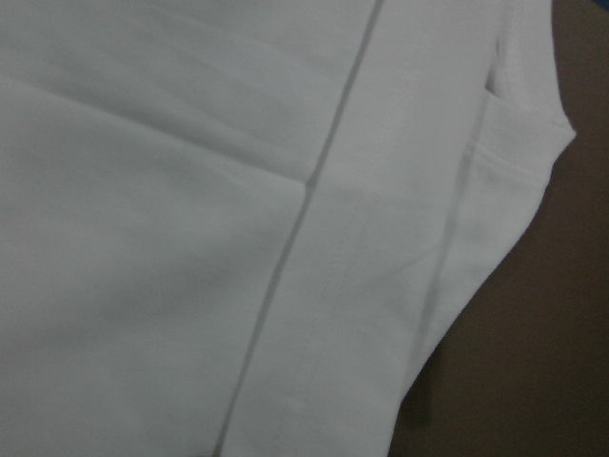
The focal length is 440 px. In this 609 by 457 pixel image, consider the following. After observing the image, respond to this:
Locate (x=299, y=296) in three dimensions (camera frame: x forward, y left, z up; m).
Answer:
(0.151, 0.002, -0.024)

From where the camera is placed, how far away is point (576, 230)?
0.607ft

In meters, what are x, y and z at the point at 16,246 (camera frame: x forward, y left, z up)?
(0.133, 0.087, -0.006)

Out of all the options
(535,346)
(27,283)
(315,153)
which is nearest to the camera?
(27,283)

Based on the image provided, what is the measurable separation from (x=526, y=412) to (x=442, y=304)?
2.32 inches

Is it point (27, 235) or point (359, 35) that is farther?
point (359, 35)

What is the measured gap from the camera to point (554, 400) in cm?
17.8

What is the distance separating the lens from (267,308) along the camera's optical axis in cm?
14.8

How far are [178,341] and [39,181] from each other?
6.6 cm

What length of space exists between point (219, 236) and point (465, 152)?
0.325 feet

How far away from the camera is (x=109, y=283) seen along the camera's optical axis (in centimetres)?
13.7

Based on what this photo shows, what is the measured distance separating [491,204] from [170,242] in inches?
4.74

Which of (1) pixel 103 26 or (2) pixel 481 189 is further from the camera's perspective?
(2) pixel 481 189

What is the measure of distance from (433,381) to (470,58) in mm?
124

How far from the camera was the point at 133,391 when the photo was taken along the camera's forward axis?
0.446 feet

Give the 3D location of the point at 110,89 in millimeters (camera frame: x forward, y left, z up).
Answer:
(143, 63, 45)

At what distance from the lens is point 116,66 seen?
143 millimetres

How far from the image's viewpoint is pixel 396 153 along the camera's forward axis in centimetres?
16.3

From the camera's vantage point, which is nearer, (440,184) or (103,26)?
(103,26)

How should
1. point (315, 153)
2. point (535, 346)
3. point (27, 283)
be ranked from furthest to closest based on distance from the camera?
1. point (535, 346)
2. point (315, 153)
3. point (27, 283)

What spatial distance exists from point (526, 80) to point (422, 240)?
8.2 cm

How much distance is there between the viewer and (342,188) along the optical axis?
6.20 inches

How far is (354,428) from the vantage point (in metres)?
0.152
